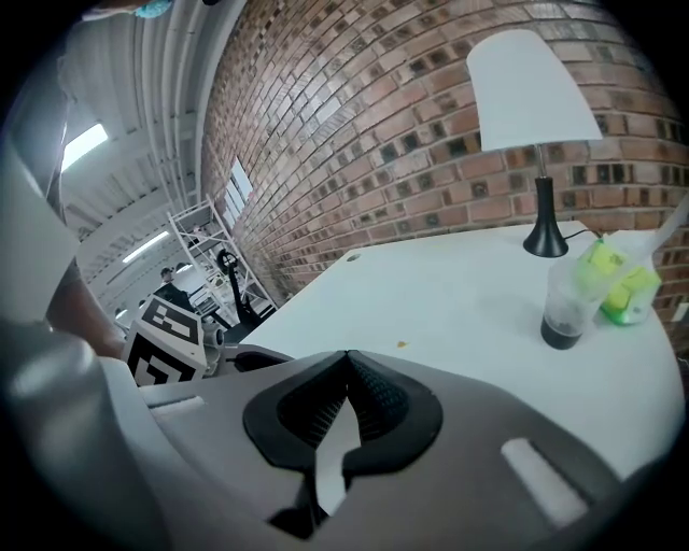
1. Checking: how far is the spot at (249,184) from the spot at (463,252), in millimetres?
1287 millimeters.
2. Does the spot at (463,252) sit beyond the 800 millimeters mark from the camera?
No.
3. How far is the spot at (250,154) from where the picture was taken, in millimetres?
785 millimeters.
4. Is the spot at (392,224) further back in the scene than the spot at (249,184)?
No.
